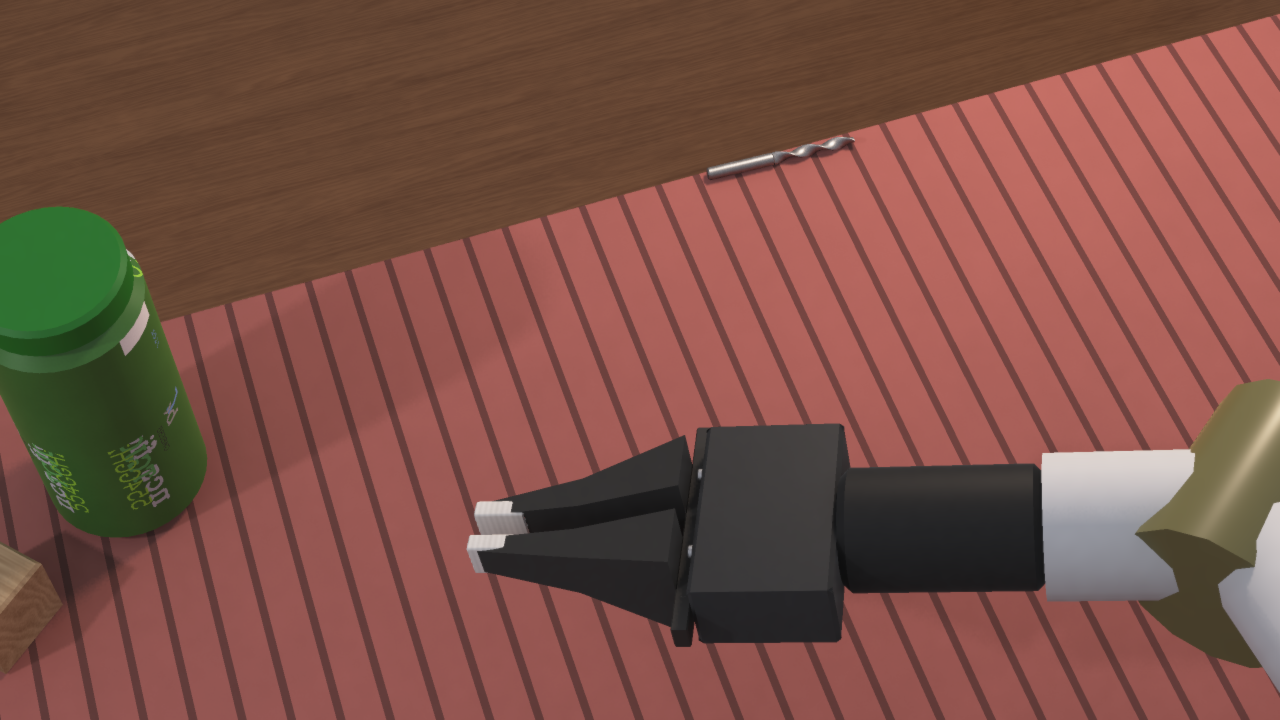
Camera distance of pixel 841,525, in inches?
28.7
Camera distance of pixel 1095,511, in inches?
27.9
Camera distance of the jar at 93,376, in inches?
31.9
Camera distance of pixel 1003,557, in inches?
28.3
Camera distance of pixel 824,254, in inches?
38.6
